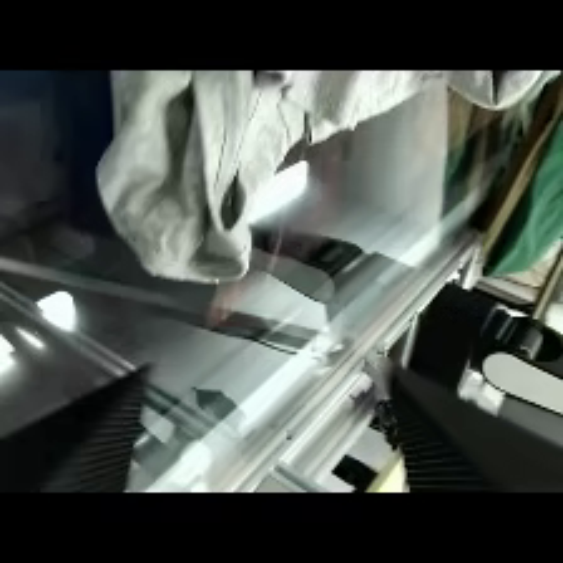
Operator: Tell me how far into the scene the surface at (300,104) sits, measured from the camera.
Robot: ~13.3 in.
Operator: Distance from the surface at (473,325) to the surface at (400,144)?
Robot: ~11.3 in.
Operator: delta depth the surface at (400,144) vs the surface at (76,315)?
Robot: ~8.9 in.
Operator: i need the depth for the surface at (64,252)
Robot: ~11.0 in.
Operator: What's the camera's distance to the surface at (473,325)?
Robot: ~28.3 in.
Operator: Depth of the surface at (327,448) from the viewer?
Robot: ~26.7 in.
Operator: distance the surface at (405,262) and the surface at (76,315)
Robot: ~17.5 in.
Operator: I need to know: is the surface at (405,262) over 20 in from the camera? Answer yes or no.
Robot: Yes.
